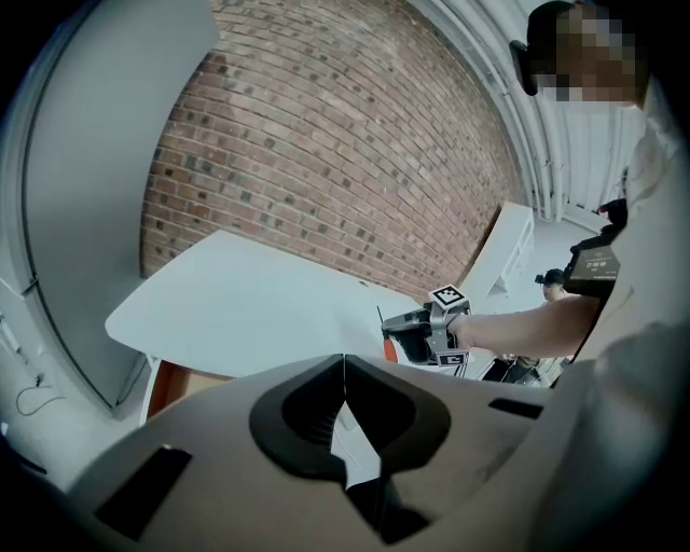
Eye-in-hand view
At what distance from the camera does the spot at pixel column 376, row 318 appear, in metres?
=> Looks like 0.594 metres.
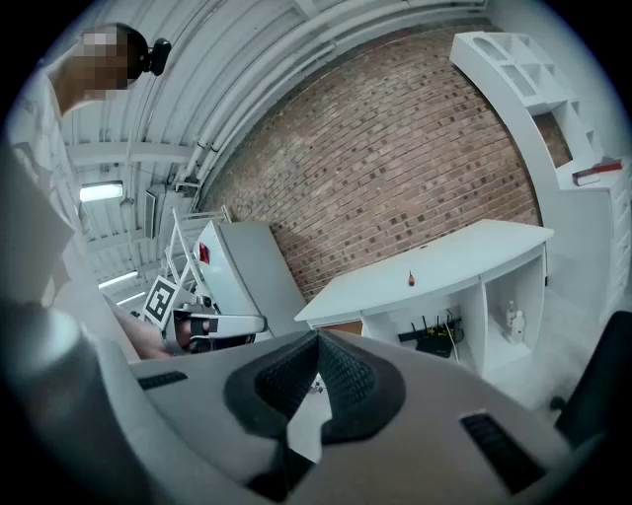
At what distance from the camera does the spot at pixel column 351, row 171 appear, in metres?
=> Looks like 1.011 metres.
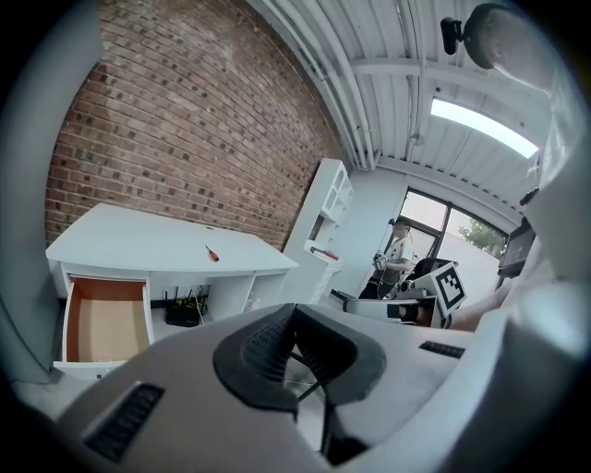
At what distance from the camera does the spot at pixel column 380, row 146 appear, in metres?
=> Looks like 2.166 metres.
